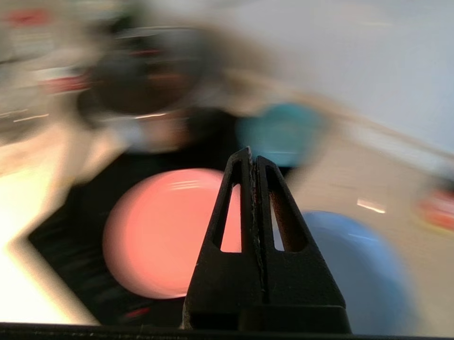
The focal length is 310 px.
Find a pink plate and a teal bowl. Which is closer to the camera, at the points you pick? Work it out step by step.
Pink plate: at (163, 234), depth ≈ 47.0 cm
Teal bowl: at (278, 131), depth ≈ 55.9 cm
Comparison: 47.0 < 55.9
Answer: pink plate
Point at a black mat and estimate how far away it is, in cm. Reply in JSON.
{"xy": [68, 241], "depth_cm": 49.4}
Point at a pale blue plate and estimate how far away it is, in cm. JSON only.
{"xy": [357, 269], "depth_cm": 40.7}
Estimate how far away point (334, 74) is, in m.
0.518
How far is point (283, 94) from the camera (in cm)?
60.8
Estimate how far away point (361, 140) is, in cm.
52.9
